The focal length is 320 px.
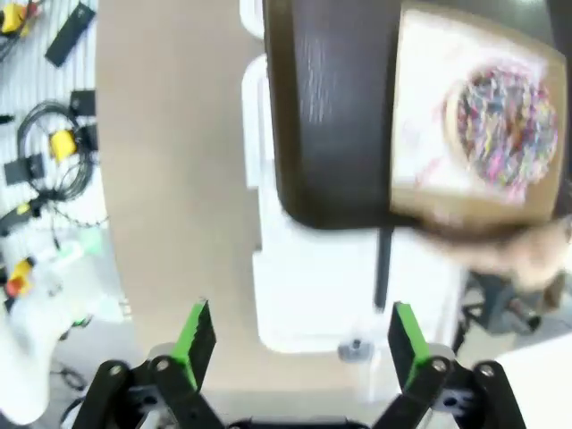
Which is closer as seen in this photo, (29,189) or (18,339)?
(18,339)

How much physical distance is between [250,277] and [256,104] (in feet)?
0.868

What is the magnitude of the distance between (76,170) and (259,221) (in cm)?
45.1

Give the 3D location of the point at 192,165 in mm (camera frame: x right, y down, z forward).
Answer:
(-139, -84, 459)

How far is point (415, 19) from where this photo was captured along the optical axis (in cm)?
23.4

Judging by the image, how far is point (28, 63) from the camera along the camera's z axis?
529mm

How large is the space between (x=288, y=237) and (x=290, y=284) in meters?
0.079

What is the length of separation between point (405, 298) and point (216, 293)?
0.313 meters

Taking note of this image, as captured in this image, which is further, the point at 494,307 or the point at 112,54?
the point at 494,307

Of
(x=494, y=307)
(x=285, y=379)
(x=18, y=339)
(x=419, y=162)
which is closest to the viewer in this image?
(x=419, y=162)

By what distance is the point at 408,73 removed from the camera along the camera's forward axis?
0.248 metres

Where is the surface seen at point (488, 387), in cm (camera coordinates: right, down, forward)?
(6.0, 4.9, 7.4)

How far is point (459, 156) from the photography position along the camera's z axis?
270 millimetres

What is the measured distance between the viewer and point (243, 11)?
0.370 meters

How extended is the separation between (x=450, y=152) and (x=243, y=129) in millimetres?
281

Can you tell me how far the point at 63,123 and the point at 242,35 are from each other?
45.9 centimetres

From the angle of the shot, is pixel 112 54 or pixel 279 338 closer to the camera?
pixel 112 54

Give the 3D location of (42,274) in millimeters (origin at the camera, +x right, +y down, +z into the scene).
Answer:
(-523, 112, 547)

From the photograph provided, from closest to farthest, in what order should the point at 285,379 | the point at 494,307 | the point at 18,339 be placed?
the point at 18,339
the point at 285,379
the point at 494,307

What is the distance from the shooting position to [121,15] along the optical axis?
38.7cm

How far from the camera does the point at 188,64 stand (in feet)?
1.362

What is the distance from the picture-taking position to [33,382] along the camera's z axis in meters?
0.378

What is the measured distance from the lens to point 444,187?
276 millimetres
